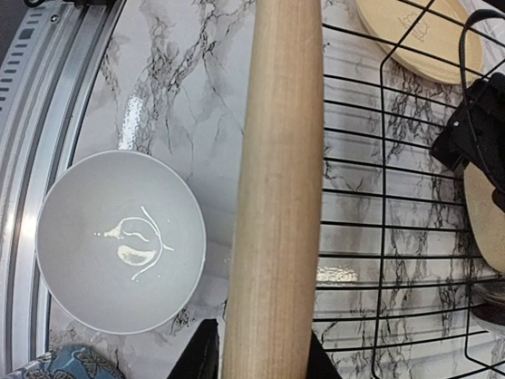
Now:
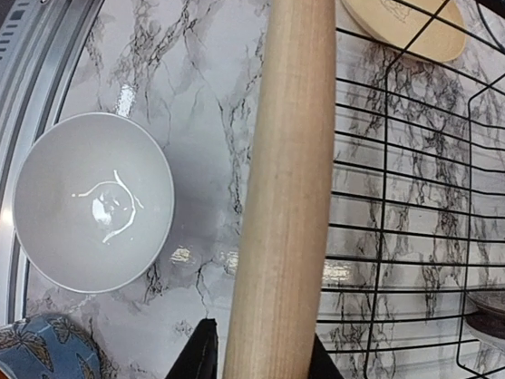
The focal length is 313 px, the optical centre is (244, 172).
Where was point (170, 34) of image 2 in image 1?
[189, 58]
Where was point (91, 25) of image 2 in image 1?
[105, 46]
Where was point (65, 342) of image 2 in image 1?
[94, 377]
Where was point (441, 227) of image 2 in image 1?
[458, 249]
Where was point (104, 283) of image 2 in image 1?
[136, 323]
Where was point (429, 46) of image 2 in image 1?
[446, 65]
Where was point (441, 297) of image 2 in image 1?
[456, 317]
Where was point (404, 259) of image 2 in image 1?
[423, 283]
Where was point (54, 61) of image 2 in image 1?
[68, 84]
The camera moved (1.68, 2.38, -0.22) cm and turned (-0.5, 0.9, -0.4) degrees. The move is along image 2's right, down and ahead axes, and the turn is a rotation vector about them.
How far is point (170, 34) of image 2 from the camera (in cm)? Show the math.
In image 1: (189, 58)
Lens distortion: too large to triangulate
Depth by eye ≈ 28.3 cm
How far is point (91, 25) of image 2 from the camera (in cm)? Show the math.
In image 1: (105, 46)
Lens distortion: too large to triangulate
Depth by eye ≈ 27.5 cm
